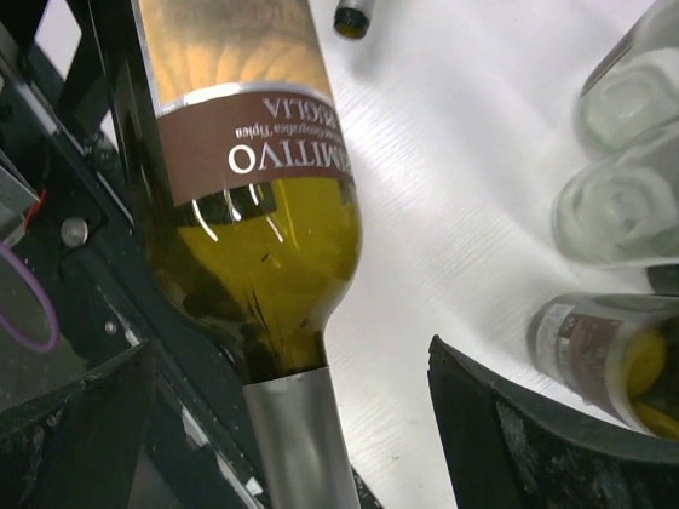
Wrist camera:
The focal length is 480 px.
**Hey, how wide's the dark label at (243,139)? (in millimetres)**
25 mm

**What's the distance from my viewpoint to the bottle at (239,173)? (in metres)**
0.125 m

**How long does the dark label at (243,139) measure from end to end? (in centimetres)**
5.5 cm

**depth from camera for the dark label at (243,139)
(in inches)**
5.0 in

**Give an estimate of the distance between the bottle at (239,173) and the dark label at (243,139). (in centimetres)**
0.9 cm

